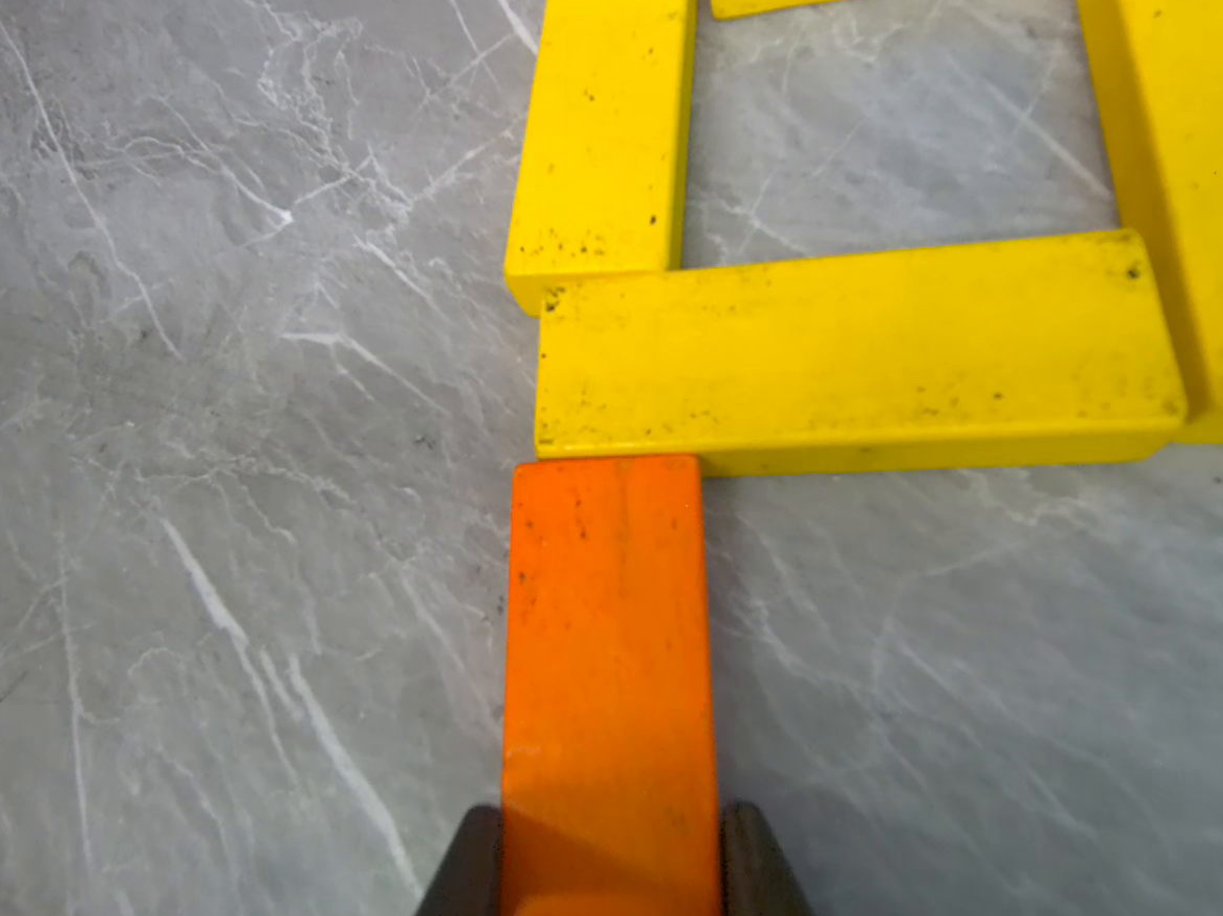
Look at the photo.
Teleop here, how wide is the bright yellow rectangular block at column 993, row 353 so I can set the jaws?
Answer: Somewhere near 1.2 inches.
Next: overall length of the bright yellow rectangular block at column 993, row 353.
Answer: I make the bright yellow rectangular block at column 993, row 353 about 3.6 inches.
